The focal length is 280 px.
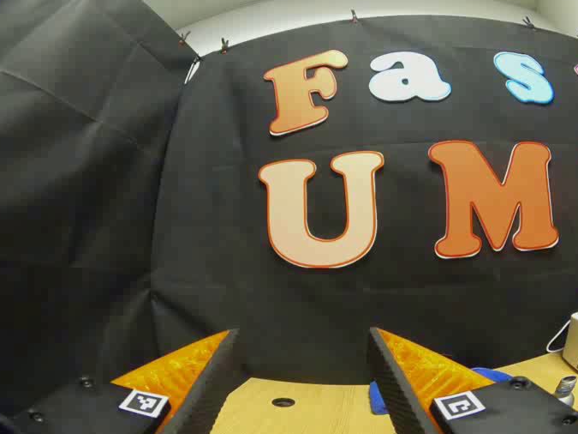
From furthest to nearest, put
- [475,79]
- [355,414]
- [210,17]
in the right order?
[210,17]
[475,79]
[355,414]

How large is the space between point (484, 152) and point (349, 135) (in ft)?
1.197

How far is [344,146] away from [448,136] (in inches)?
11.06

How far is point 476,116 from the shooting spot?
22.36 inches

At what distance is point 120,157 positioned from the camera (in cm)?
61.3

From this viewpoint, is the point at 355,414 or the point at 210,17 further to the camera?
the point at 210,17

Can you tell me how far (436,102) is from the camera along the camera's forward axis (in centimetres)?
61.5

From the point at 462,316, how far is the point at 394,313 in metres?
0.179

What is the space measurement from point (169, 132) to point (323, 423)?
102.4 cm

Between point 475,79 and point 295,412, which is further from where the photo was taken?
point 475,79

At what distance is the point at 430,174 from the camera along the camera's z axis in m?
0.600

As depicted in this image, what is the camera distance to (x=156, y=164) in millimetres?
759

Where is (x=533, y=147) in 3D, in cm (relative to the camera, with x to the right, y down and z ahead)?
(63.5, -20.7, 47.7)

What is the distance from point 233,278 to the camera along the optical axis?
0.705 m

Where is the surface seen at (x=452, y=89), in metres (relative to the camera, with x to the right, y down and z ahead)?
(0.462, -0.416, 0.602)

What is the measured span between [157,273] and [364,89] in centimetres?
84.1

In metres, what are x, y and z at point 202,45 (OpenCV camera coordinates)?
(-0.453, -0.977, 1.084)

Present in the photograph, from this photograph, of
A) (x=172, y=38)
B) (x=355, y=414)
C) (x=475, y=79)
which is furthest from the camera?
(x=172, y=38)

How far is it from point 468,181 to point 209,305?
0.768 metres

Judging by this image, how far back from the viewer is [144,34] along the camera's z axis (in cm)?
64.5

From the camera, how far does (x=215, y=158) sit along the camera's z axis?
2.584 ft

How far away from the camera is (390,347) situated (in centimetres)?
11.1

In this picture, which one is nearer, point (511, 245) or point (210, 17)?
point (511, 245)
